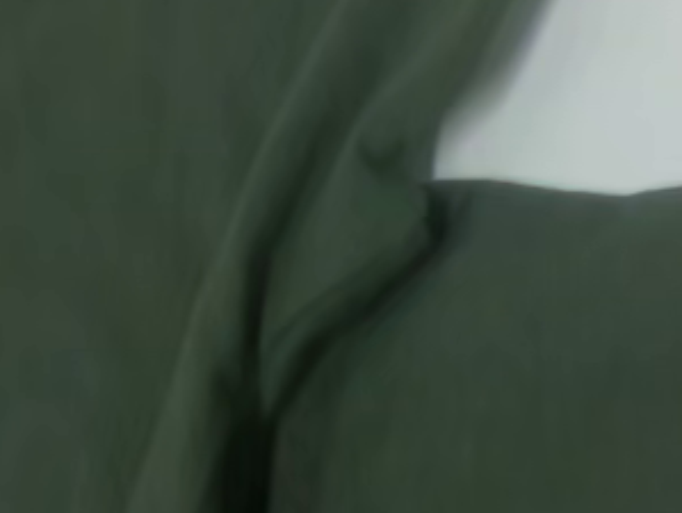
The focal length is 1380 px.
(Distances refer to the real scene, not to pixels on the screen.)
The straight-line distance between point (299, 384) and point (226, 190) is 4.6 centimeters.
Point (14, 78) appears at a camera distance of 30.1 centimeters.
Checking point (226, 190) against point (594, 445), the farther from the camera turns out to be point (226, 190).
The distance between the camera and point (370, 363) comes out to 24.0 centimeters.
The camera sees point (240, 270) at a depth of 24.2 centimeters.
From the lens, point (270, 46) is about 27.4 centimeters away.
The camera sees point (299, 384) at a depth of 24.3 centimeters.
Measured point to point, point (370, 363) and point (270, 46) are 7.1 centimeters apart.
